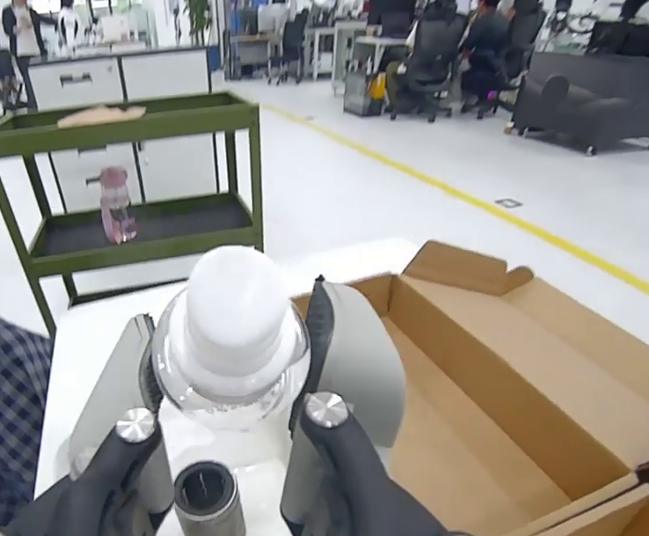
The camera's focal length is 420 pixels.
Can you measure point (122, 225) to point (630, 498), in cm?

124.6 cm

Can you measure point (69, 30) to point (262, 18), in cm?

237.2 cm

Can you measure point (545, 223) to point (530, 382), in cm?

203.9 cm

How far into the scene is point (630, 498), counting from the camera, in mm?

299 mm

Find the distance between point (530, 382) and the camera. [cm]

39.1 cm

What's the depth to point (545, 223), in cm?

221.3 cm

